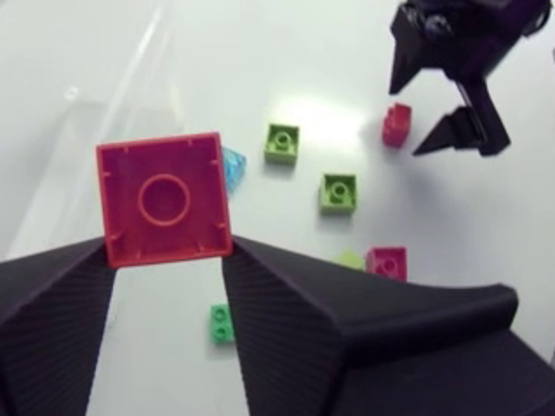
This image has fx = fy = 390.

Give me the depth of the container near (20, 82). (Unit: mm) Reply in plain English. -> The container near (20, 82) appears at a camera distance of 301 mm.
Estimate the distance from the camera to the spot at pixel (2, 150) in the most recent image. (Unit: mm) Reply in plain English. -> The depth of the spot at pixel (2, 150) in the most recent image is 297 mm.
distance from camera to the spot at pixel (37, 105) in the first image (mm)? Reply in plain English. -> The depth of the spot at pixel (37, 105) in the first image is 332 mm.
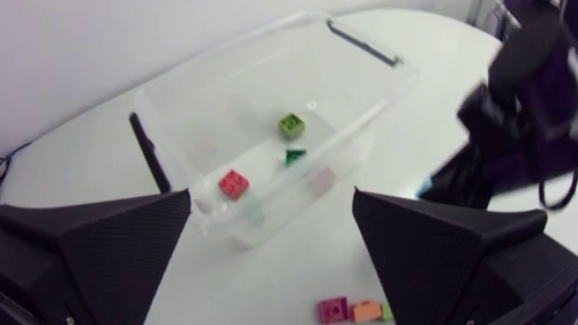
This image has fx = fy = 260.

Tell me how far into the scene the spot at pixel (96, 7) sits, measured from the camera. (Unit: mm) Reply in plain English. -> Relative to the camera, the spot at pixel (96, 7) sits at a depth of 338 mm.
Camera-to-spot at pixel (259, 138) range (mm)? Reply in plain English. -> In this image, the depth of the spot at pixel (259, 138) is roughly 413 mm.
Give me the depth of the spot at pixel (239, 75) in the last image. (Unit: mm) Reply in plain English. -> The camera is separated from the spot at pixel (239, 75) in the last image by 315 mm.
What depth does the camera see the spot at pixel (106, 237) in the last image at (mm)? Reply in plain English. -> The picture puts the spot at pixel (106, 237) in the last image at a depth of 51 mm.
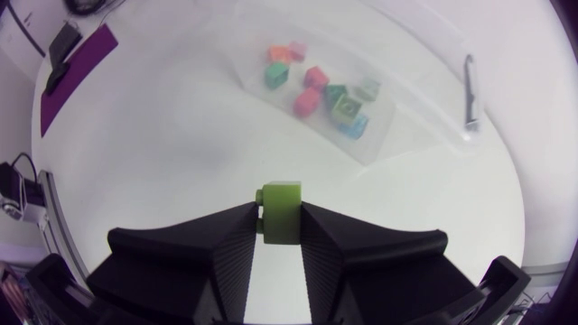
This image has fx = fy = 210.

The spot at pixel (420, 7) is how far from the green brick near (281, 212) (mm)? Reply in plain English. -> The actual distance between the green brick near (281, 212) and the spot at pixel (420, 7) is close to 563 mm.
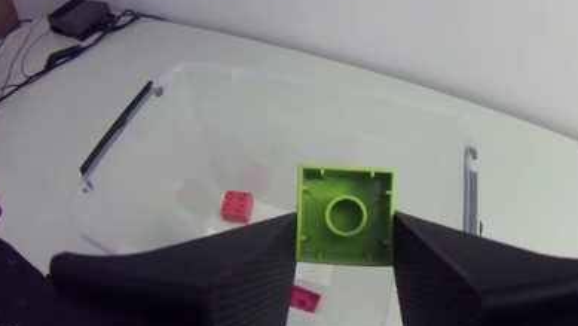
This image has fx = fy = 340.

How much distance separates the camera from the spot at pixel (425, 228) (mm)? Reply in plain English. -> In this image, the depth of the spot at pixel (425, 228) is roughly 78 mm.
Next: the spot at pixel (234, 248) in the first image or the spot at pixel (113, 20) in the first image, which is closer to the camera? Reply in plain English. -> Measured from the camera, the closer of the spot at pixel (234, 248) in the first image and the spot at pixel (113, 20) in the first image is the spot at pixel (234, 248) in the first image.
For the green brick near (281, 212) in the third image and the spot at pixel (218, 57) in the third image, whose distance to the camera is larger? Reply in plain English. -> Between the green brick near (281, 212) in the third image and the spot at pixel (218, 57) in the third image, the greater distance from the camera belongs to the spot at pixel (218, 57) in the third image.
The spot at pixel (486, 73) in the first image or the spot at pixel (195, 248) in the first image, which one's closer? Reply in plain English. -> Of the spot at pixel (195, 248) in the first image and the spot at pixel (486, 73) in the first image, the lower depth value goes to the spot at pixel (195, 248) in the first image.
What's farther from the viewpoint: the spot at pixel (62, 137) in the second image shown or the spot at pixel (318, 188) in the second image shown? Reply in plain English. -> Checking the spot at pixel (62, 137) in the second image shown against the spot at pixel (318, 188) in the second image shown, the farther from the camera turns out to be the spot at pixel (62, 137) in the second image shown.
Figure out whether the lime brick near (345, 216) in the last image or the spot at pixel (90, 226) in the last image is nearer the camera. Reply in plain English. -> The nearer to the camera, of the spot at pixel (90, 226) in the last image and the lime brick near (345, 216) in the last image, is the lime brick near (345, 216) in the last image.
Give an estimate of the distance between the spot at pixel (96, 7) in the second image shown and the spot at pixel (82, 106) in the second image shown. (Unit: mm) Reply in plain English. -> The actual distance between the spot at pixel (96, 7) in the second image shown and the spot at pixel (82, 106) in the second image shown is close to 252 mm.
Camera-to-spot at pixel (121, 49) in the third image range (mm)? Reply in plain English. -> The spot at pixel (121, 49) in the third image lies at roughly 337 mm from the camera.
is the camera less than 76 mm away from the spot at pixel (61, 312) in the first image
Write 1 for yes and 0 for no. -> 1
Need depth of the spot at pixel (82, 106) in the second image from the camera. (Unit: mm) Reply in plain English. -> From the lens, the spot at pixel (82, 106) in the second image is about 477 mm away.
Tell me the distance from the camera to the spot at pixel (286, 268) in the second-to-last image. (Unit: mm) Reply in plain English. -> The estimated depth of the spot at pixel (286, 268) in the second-to-last image from the camera is 225 mm.
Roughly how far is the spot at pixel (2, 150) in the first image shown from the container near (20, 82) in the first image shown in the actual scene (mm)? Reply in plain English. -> Measured point to point, the spot at pixel (2, 150) in the first image shown and the container near (20, 82) in the first image shown are 69 mm apart.
